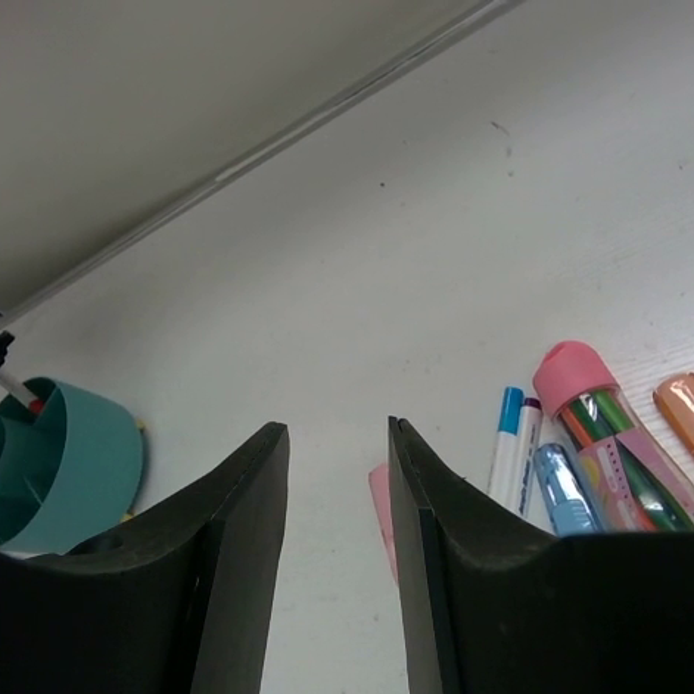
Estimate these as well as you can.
The gap from the gripper tips to the teal organiser bowl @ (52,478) is around 0.43 m.
